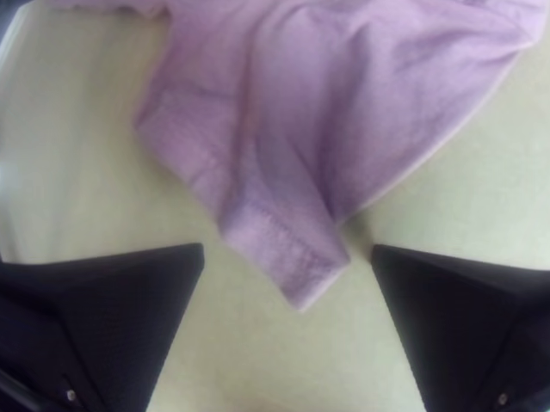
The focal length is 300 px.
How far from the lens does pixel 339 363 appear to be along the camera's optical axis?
0.388ft

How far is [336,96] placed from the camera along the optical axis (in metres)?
0.124

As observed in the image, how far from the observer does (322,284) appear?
0.123 metres

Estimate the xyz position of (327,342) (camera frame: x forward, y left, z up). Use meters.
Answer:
(0.121, -0.022, -0.062)

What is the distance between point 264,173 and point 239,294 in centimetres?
5.9

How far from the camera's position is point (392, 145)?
0.114 metres

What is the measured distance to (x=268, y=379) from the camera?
0.428 feet

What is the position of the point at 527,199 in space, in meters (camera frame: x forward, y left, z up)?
(0.091, -0.105, -0.001)

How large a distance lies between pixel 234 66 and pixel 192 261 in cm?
10.2

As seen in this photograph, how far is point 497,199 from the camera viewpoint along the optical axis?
0.317 ft

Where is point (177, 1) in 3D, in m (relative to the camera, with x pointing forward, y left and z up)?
(0.168, 0.073, 0.145)

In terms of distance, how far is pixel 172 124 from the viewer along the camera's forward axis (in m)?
0.158

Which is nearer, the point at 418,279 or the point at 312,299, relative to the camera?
the point at 418,279

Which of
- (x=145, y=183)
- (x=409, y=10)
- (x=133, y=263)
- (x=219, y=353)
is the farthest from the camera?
(x=145, y=183)

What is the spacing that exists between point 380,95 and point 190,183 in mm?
103

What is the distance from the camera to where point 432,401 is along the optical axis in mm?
66

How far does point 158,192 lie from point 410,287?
137 millimetres

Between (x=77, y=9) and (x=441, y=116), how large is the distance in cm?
40.1

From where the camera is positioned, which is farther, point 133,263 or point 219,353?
point 219,353

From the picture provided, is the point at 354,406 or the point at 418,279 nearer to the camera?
the point at 418,279

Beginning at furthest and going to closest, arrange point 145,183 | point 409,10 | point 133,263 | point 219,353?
point 145,183 → point 219,353 → point 409,10 → point 133,263

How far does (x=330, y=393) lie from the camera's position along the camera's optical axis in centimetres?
11.9

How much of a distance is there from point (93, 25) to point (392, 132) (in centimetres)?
29.8
